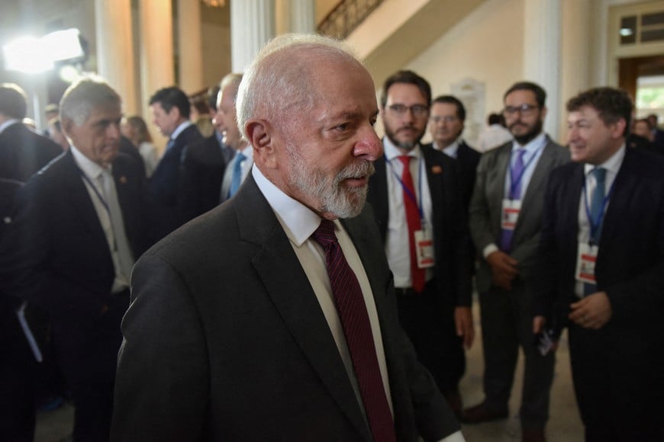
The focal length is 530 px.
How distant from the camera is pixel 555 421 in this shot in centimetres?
310

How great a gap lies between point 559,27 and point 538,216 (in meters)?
4.52

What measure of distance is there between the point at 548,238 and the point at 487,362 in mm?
990

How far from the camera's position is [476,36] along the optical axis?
393 inches

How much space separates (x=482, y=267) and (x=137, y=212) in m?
1.93

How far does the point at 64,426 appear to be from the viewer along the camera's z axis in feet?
10.3

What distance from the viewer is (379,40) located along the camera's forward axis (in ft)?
31.6

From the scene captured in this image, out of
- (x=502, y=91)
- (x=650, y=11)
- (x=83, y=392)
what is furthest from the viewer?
(x=502, y=91)

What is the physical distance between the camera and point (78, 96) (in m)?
2.24

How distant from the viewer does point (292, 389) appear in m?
0.92

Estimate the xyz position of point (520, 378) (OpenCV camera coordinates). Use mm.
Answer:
(1324, 1109, 3703)

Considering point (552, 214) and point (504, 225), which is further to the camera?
point (504, 225)

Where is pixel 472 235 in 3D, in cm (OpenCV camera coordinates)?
(83, 9, 312)

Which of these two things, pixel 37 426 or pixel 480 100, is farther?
pixel 480 100

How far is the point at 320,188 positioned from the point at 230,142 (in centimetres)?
166

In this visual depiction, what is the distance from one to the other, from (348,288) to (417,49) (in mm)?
10255

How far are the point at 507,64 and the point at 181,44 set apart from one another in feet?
23.2

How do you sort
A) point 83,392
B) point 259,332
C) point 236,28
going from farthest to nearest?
point 236,28 → point 83,392 → point 259,332

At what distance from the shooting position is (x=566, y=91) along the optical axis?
8.15 meters

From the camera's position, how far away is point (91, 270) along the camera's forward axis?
7.00 feet

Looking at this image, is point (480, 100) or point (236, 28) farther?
point (480, 100)

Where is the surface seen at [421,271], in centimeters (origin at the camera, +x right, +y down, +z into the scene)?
(42, 24, 245)

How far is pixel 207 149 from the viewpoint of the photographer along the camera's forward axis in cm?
301
